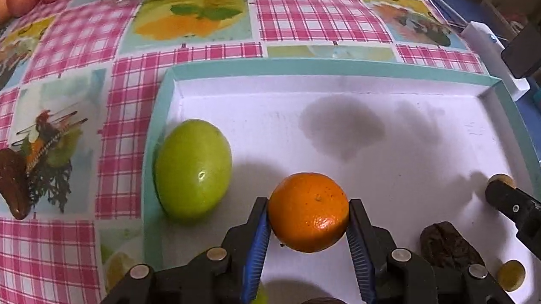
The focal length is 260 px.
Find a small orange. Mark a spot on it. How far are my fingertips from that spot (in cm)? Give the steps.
Where the fingertips would meet: at (304, 204), depth ≈ 13.1 cm
Small orange: at (306, 206), depth ≈ 9.9 cm
Forward = object depth - fingertip depth = 9.9 - 13.1 = -3.2 cm
Right of the fingertips ≈ 0.1 cm
Down from the fingertips ≈ -0.8 cm
Total distance = sqrt(forward^2 + right^2 + down^2) = sqrt((-3.2)^2 + 0.1^2 + (-0.8)^2) = 3.3 cm
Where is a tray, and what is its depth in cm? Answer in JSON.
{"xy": [413, 140], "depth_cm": 18.0}
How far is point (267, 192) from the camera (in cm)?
14.3
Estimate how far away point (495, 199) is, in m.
0.15
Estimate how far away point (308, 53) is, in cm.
19.6
